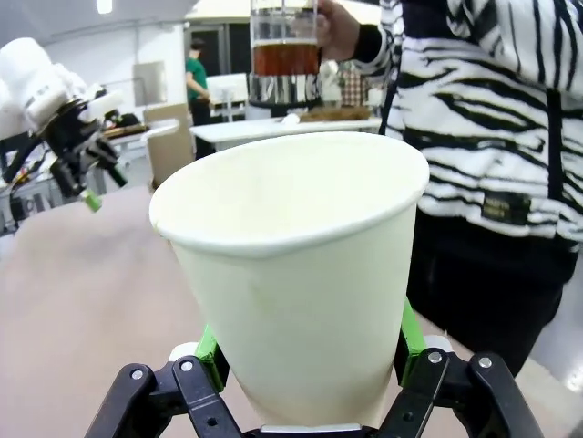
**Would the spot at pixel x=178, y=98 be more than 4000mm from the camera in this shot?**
yes

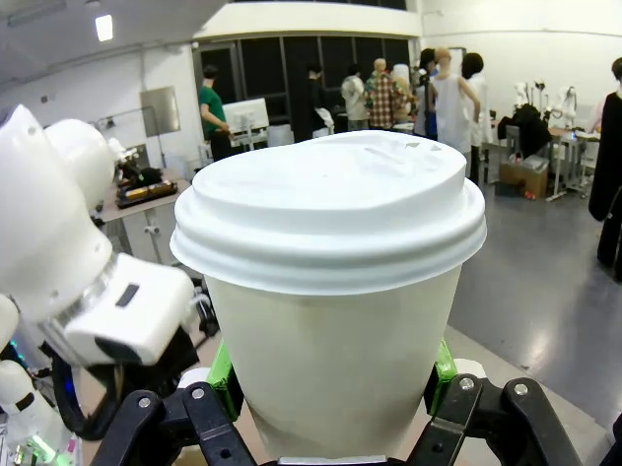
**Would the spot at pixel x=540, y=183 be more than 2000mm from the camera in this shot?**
yes

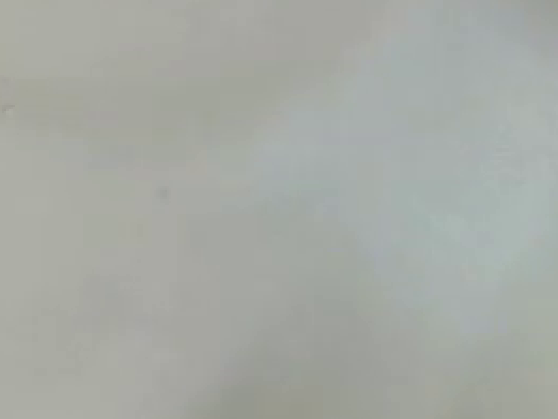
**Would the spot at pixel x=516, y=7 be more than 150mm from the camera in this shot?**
yes

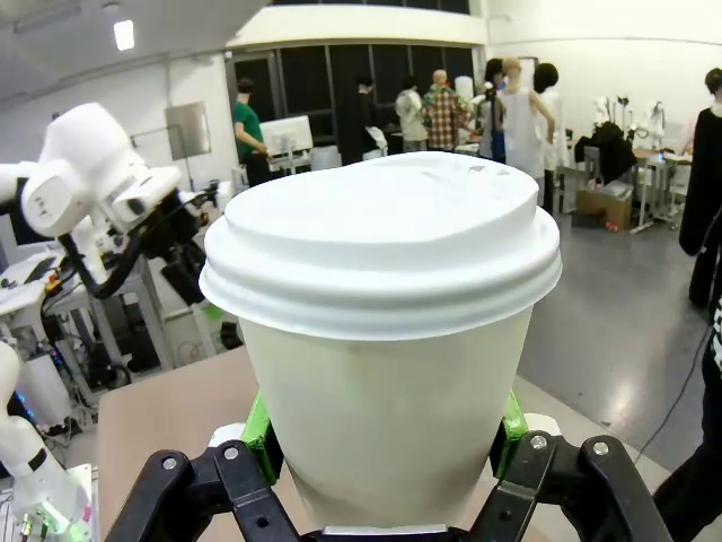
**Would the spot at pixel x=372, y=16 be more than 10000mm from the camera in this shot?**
no

